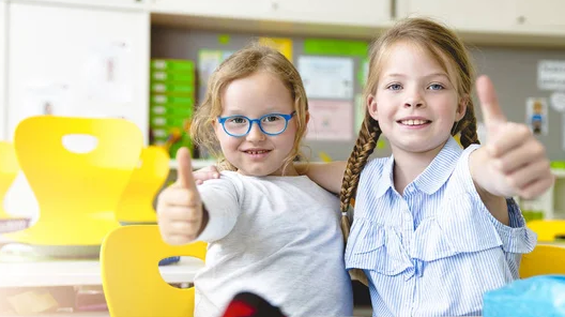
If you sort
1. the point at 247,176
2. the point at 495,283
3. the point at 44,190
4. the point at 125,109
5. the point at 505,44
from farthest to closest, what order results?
the point at 505,44 > the point at 125,109 > the point at 44,190 > the point at 247,176 > the point at 495,283

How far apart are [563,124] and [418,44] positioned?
2871 mm

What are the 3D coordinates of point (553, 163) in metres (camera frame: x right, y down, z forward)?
(1.51, 0.03, 3.23)

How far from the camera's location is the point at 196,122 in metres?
1.05

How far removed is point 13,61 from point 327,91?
1597 mm

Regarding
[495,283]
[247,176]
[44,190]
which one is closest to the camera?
[495,283]

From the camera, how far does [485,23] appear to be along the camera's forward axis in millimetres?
3057

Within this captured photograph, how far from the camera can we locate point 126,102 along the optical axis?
9.27 feet

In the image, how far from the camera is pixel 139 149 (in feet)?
4.73

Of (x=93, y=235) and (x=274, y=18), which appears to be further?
(x=274, y=18)

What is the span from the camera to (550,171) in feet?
1.99

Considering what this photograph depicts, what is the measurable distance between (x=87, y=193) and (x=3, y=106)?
1.61m

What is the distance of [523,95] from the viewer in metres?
3.43

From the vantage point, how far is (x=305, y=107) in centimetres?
101

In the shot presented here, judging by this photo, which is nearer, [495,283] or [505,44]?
[495,283]

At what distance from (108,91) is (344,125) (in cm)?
128

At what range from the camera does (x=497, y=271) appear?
33.2 inches

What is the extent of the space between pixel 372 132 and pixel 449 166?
21 cm

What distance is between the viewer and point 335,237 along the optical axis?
0.95 meters

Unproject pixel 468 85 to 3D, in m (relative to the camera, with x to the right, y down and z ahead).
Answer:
(0.32, -0.13, 1.00)

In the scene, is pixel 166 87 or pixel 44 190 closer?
pixel 44 190

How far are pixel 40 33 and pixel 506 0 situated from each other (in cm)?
233

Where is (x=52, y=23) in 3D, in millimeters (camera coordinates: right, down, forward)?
(-1060, -625, 2751)
